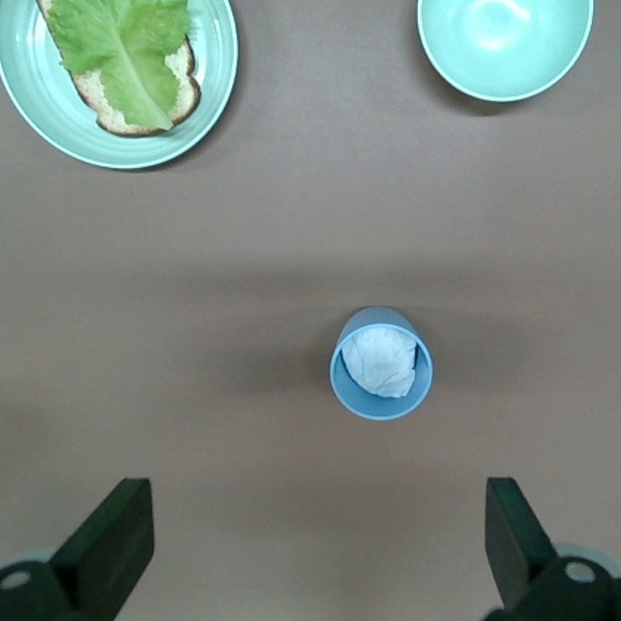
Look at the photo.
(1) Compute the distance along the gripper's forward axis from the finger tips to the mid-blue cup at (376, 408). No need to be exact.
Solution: 29 centimeters
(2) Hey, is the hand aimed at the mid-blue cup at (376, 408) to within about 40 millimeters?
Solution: Nope
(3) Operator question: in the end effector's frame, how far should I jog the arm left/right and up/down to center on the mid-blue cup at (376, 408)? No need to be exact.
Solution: Right by 3 centimeters, down by 7 centimeters
